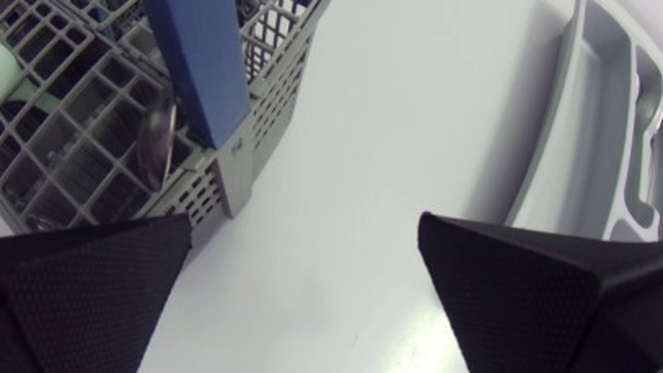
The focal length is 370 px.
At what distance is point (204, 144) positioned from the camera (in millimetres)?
110

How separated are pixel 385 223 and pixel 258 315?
0.328ft

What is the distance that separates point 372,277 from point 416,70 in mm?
167

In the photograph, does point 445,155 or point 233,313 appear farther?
point 445,155

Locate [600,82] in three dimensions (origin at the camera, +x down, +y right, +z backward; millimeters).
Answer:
(-104, 312, -331)

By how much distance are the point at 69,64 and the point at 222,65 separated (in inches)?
3.16

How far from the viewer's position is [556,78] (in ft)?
1.008

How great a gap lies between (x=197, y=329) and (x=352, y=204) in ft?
0.416

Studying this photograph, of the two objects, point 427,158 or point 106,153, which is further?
point 427,158

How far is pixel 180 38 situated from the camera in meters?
0.063

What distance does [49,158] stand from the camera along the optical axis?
10.1 cm

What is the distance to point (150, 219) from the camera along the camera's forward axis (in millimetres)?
81

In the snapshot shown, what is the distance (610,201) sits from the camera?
0.239 m

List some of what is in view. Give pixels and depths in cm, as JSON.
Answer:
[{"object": "basket", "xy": [80, 96], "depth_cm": 10.7}, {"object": "organizer", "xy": [600, 114], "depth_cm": 31.0}]

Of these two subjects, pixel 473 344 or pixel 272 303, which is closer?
pixel 473 344

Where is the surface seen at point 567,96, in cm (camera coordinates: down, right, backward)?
(-6.3, 19.1, -24.8)

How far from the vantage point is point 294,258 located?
0.226 metres

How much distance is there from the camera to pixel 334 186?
245 millimetres
